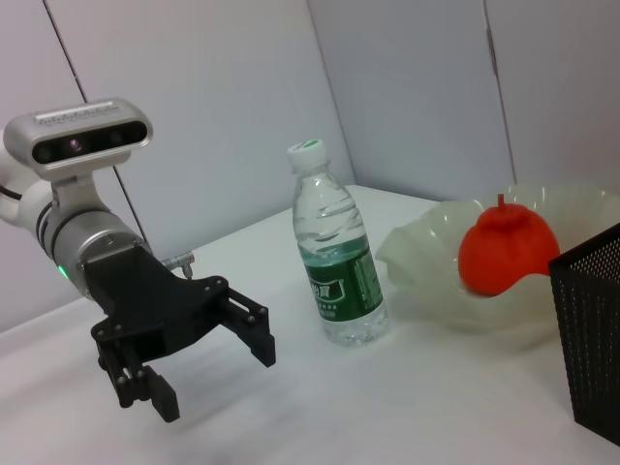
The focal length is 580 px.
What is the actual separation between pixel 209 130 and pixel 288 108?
13.6 cm

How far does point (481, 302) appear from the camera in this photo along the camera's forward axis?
17.70 inches

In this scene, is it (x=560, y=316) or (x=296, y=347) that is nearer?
(x=560, y=316)

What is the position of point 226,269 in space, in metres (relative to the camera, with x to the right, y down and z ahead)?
(-0.121, 0.048, 0.784)

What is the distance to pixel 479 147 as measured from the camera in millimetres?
689

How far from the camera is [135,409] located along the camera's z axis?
0.524 meters

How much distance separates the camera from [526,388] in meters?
0.405

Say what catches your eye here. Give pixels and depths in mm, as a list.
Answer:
- bottle [339, 263]: 481 mm
- plate [426, 252]: 586 mm

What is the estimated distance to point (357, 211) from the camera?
491 millimetres

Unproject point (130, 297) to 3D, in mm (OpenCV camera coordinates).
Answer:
(-116, 40, 369)

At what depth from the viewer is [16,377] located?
25.80 inches

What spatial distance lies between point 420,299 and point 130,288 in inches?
9.99

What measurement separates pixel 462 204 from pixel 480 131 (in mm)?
113

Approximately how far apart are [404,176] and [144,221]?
1.302 feet

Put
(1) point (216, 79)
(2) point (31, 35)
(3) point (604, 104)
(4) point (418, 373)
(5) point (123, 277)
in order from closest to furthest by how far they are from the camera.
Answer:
(5) point (123, 277) < (4) point (418, 373) < (3) point (604, 104) < (2) point (31, 35) < (1) point (216, 79)

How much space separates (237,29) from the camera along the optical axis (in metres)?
0.894

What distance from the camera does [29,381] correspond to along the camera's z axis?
0.637 metres

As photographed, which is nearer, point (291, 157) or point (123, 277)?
point (123, 277)
